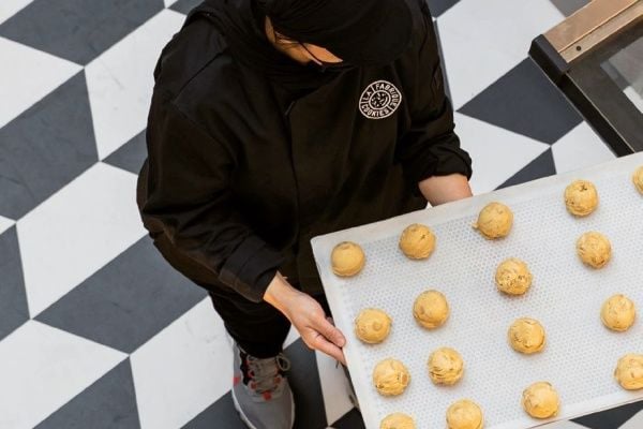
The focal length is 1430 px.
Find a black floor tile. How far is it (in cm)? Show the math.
Pixel: (125, 300)
Edge pixels: (38, 320), (190, 281)
Apparent span = sqrt((190 - 38)^2 + (320 - 281)^2) = 157 px
Physical span ≈ 33.8 cm
Depth = focal length * physical span / apparent span = 1430 * 33.8 / 157 = 307.9 cm
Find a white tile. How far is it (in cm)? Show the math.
Pixel: (77, 233)
Edge pixels: (27, 299), (130, 173)
Apparent span = sqrt((130 - 27)^2 + (299 - 173)^2) = 163 px
Physical span ≈ 36.0 cm
Depth = focal length * physical span / apparent span = 1430 * 36.0 / 163 = 315.8 cm
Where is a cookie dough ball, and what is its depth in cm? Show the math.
Pixel: (431, 309)
Edge pixels: (430, 328), (431, 291)
Apparent span = sqrt((431 - 430)^2 + (328 - 291)^2) = 37 px
Physical span ≈ 5.6 cm
Depth = focal length * physical span / apparent span = 1430 * 5.6 / 37 = 216.4 cm
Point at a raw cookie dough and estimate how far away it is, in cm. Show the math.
Pixel: (390, 378)
Edge pixels: (380, 361), (401, 393)
Apparent span = sqrt((401 - 380)^2 + (393 - 361)^2) = 38 px
Physical span ≈ 5.5 cm
Depth = focal length * physical span / apparent span = 1430 * 5.5 / 38 = 207.0 cm
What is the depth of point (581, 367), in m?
2.132
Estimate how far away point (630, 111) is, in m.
2.502
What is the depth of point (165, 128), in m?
1.971
